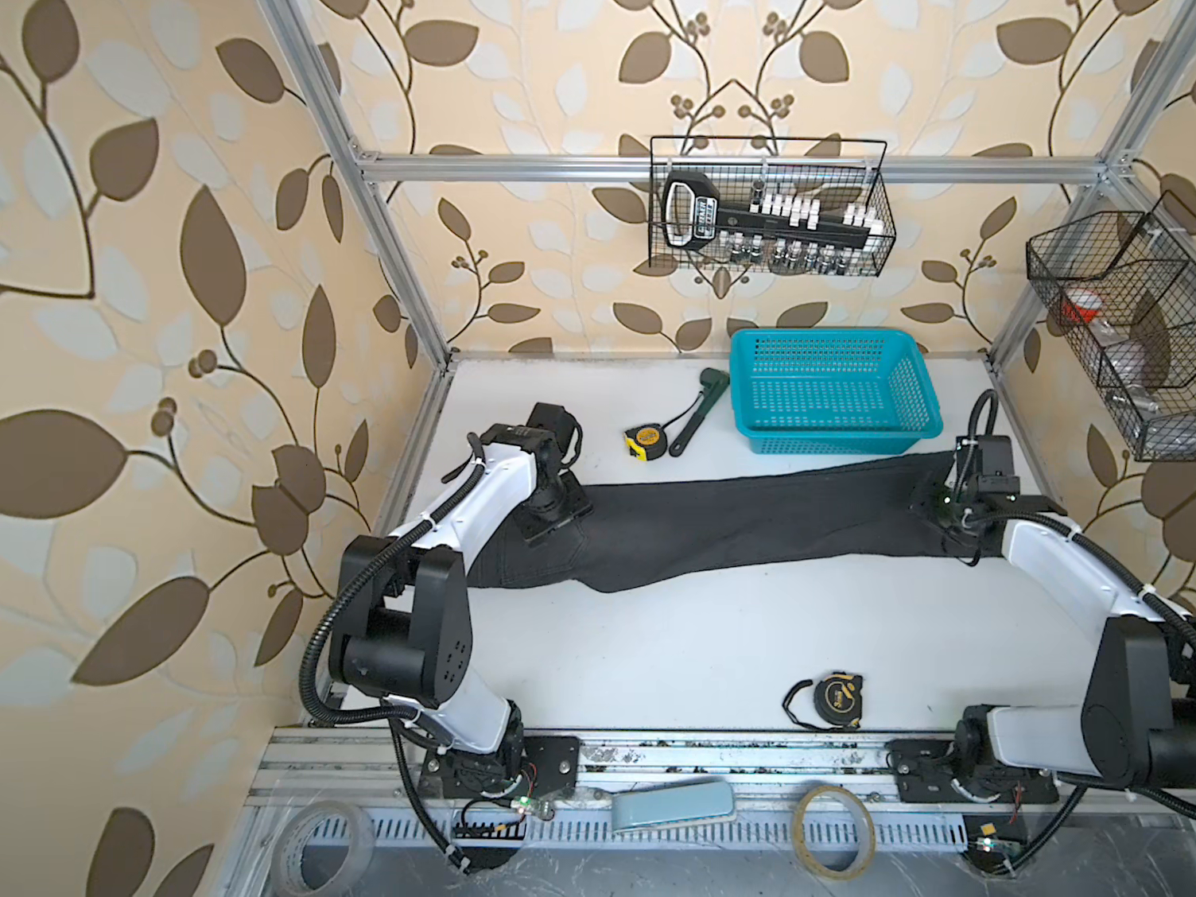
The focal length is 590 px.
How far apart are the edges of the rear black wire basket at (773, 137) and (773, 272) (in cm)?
21.4
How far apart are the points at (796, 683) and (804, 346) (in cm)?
61.0
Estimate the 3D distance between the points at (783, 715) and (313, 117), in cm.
108.7
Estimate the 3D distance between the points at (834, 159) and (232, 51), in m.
0.808
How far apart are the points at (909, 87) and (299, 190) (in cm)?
89.2
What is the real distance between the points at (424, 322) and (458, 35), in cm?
54.8
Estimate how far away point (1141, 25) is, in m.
0.790
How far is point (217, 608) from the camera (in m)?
0.678
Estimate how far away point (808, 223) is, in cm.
83.7
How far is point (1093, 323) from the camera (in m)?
0.838
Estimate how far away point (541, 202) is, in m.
0.996
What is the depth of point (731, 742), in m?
0.784
